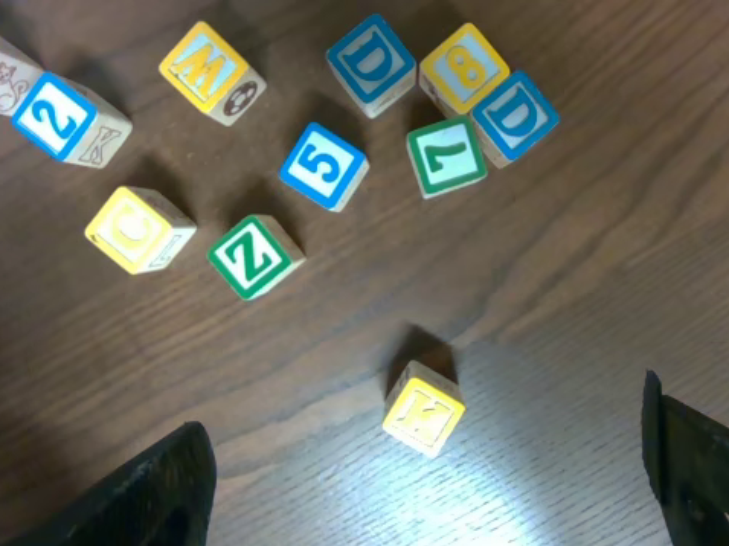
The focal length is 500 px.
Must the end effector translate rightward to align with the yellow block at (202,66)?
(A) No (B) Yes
(A) No

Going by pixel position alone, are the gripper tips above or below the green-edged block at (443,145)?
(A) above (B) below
(B) below

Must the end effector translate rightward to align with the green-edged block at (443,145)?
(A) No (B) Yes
(B) Yes

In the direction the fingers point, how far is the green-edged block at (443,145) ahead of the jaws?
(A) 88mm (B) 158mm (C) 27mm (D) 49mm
(B) 158mm

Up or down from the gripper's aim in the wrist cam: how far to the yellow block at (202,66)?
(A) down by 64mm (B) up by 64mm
(B) up by 64mm

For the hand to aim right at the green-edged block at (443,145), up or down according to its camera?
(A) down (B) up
(B) up

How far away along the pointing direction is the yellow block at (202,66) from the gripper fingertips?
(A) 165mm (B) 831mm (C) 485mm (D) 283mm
(A) 165mm

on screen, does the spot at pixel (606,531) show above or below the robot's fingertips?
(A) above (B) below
(B) below

